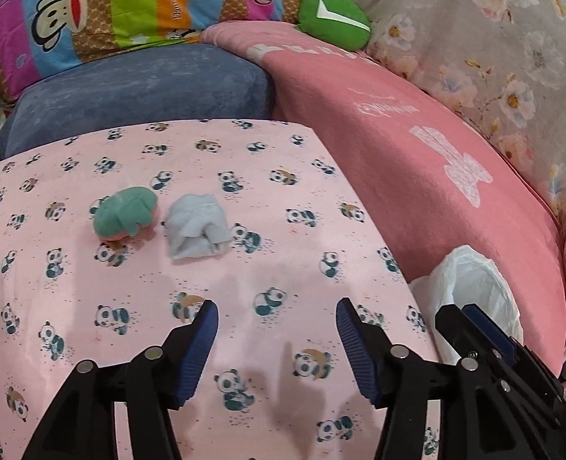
Query: How far from the green wad at (125, 213) is the panda-print desk at (69, 282)?
Result: Around 9.4 centimetres.
Query: How far from the grey wad at (197, 231) is pixel (442, 123)?
Result: Around 77.4 centimetres.
Query: How far from pixel (436, 354) is pixel (331, 164)?
Result: Around 31.0 centimetres.
